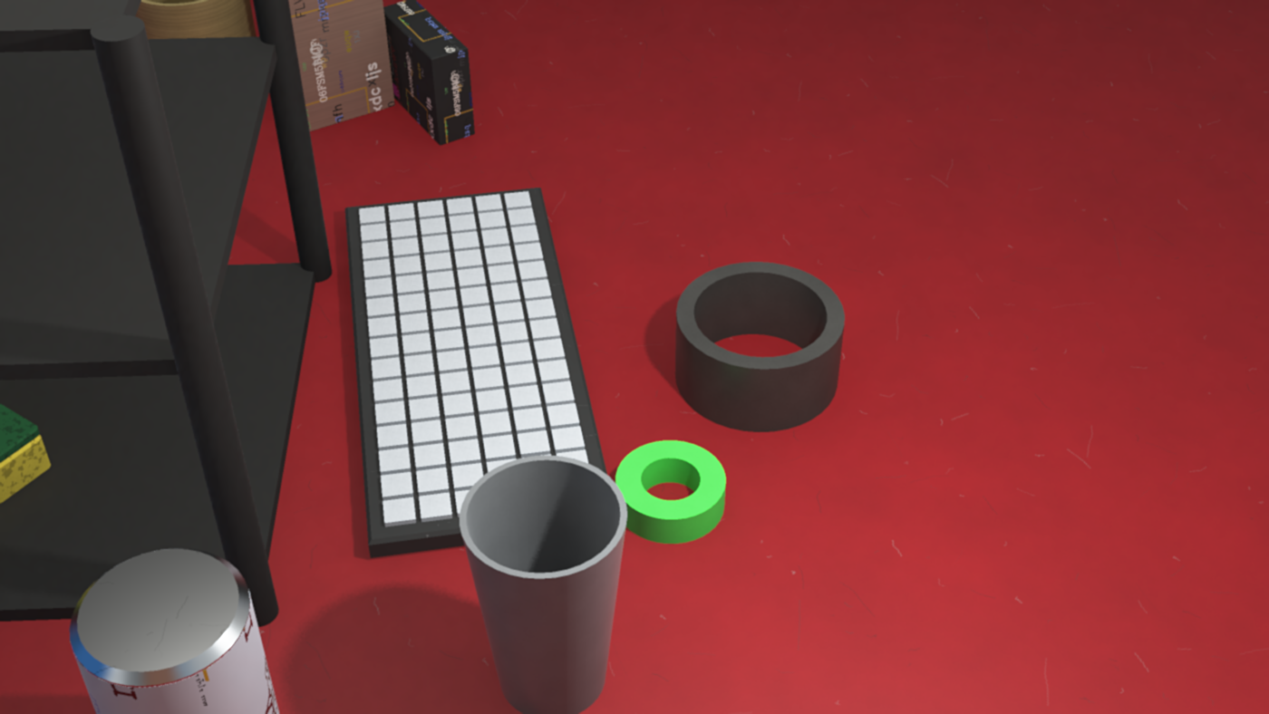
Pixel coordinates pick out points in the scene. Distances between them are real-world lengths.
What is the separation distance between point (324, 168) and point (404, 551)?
36.8 centimetres

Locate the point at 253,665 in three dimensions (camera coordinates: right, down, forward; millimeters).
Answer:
(-163, 132, 677)

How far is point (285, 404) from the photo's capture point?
0.91m

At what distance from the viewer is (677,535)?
832 millimetres

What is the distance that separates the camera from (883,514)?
0.85 metres

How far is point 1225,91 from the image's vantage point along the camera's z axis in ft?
3.84

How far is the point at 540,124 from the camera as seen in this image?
3.739 ft

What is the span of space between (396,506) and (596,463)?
0.362ft

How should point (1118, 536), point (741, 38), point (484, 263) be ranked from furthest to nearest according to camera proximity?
1. point (741, 38)
2. point (484, 263)
3. point (1118, 536)

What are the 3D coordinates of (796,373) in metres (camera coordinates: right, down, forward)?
(0.089, 0.009, 0.875)

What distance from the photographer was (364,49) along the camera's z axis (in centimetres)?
111.7

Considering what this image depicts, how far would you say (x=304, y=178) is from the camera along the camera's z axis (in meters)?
0.95

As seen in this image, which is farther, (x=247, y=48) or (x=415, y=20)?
(x=415, y=20)

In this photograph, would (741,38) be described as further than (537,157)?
Yes

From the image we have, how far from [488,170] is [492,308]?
0.17 meters

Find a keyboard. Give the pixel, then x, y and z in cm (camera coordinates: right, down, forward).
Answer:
(458, 357), at (-10.3, 0.0, 92.3)

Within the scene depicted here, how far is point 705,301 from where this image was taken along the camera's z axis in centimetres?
92.8

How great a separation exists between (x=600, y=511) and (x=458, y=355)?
0.23 metres
